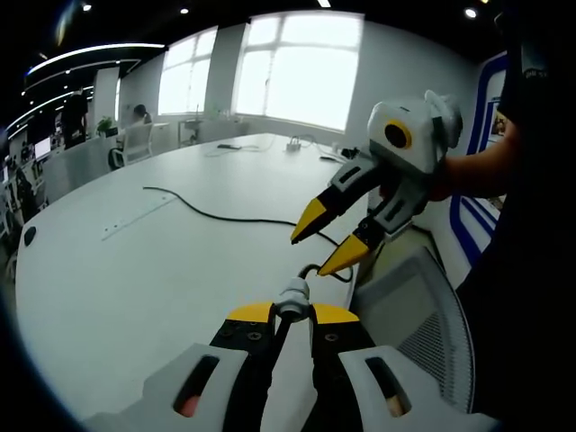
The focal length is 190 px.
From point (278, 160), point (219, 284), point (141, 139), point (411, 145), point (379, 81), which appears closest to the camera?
point (411, 145)

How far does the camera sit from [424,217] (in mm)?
2106

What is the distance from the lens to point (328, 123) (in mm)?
2306

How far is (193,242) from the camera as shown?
396 millimetres

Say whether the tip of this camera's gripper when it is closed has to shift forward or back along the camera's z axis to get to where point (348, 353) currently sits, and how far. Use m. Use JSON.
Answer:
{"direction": "back", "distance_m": 0.058}

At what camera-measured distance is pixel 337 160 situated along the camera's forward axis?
1.327 metres

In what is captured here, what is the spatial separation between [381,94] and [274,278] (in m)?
2.423

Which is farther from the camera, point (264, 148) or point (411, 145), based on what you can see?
point (264, 148)

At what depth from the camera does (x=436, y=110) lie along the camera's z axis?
110mm

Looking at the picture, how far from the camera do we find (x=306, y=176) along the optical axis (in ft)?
2.924

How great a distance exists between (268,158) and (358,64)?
6.399 feet

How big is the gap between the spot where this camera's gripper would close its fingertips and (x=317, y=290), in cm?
24.8

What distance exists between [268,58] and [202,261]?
3.134 m

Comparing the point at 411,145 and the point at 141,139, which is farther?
the point at 141,139

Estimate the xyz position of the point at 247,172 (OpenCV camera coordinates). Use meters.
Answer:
(-0.201, -0.207, 0.827)

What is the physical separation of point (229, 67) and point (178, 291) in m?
3.512

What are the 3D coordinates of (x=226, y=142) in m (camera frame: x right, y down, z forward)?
(-0.523, -0.606, 1.382)

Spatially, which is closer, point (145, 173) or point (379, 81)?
point (145, 173)

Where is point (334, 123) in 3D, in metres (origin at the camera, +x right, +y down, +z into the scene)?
(0.570, -1.261, 2.280)

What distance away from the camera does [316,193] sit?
0.745 m

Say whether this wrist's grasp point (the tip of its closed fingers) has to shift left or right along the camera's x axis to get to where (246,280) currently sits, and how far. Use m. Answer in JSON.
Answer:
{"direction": "left", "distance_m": 0.089}

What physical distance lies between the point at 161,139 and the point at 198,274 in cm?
370.6

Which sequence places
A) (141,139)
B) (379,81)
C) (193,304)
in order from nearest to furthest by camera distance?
(193,304), (379,81), (141,139)

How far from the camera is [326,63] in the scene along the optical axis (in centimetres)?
190.7

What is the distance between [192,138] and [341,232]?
3.323 m

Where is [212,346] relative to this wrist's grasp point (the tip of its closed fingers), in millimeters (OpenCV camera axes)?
(-37, -5, -54)

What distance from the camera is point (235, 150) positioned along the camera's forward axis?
3.793ft
